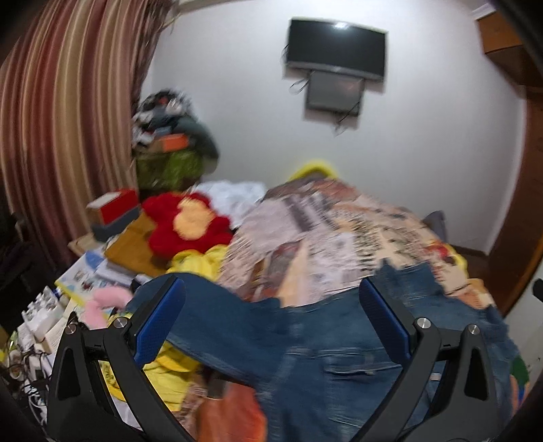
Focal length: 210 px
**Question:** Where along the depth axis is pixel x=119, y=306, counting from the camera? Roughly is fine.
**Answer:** Somewhere near 18 in.

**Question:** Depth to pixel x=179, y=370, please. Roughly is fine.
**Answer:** 11 in, roughly.

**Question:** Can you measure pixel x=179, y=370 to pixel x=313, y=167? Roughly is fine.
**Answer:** Straight line: 61 in.

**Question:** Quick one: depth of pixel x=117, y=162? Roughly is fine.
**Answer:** It's 50 in away.

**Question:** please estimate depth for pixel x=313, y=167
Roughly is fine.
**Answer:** Pixel x=313, y=167 sits about 62 in away.

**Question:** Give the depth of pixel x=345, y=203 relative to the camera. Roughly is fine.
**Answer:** Pixel x=345, y=203 sits about 31 in away.

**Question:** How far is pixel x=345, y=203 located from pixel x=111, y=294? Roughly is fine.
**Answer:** About 34 in apart.

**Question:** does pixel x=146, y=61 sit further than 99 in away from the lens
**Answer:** no

